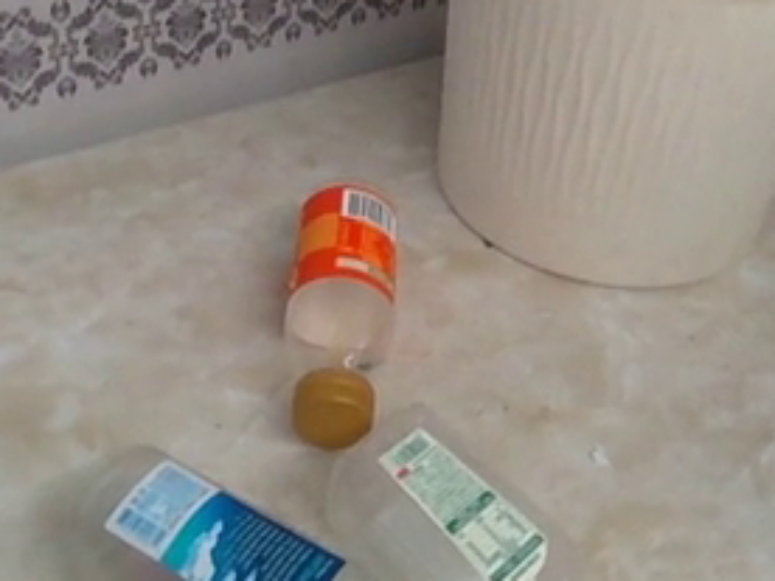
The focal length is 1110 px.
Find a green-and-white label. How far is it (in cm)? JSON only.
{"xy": [492, 531], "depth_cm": 44.3}
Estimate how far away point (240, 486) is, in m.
0.526
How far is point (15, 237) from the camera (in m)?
0.666
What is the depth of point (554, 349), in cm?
62.4
